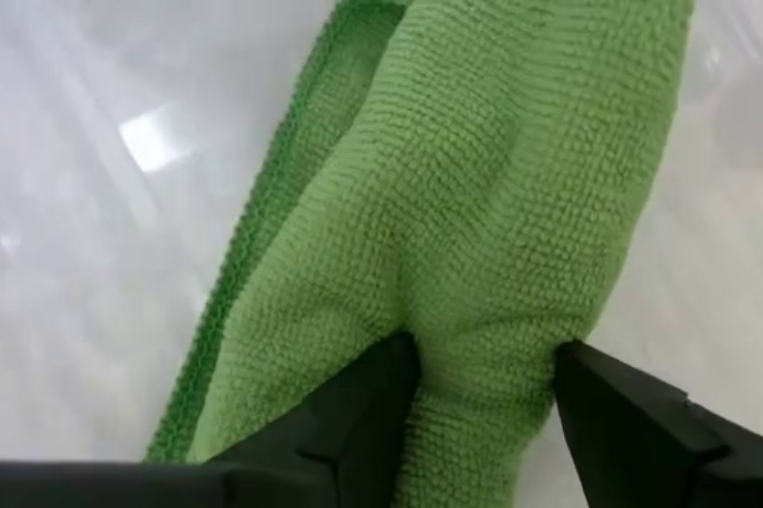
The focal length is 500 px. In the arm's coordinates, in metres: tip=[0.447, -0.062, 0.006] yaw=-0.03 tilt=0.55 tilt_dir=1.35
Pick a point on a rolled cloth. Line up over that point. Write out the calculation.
Rolled cloth: pixel (485, 328)
Going straight down, the gripper lands at: (485, 367)
Gap right in the picture ≈ -0.002 m
Gap up in the picture ≈ 0.007 m
Picture right, in the arm's axes = (cos(yaw), sin(yaw)) = (cos(-0.03), sin(-0.03)) = (1.000, -0.030)
Picture up, in the arm's axes = (-sin(yaw), cos(yaw)) = (0.030, 1.000)
Move = gap right × picture right + gap up × picture up = -0.002 × (1.000, -0.030) + 0.007 × (0.030, 1.000) = (-0.002, 0.007) m
Goal = tip + move = (0.447, -0.062) + (-0.002, 0.007) = (0.445, -0.055) m
Length of the move = √((-0.002)² + 0.007²) = 0.007 m
Lined up already (within 0.02 m)? 0.007 < 0.02, so yes
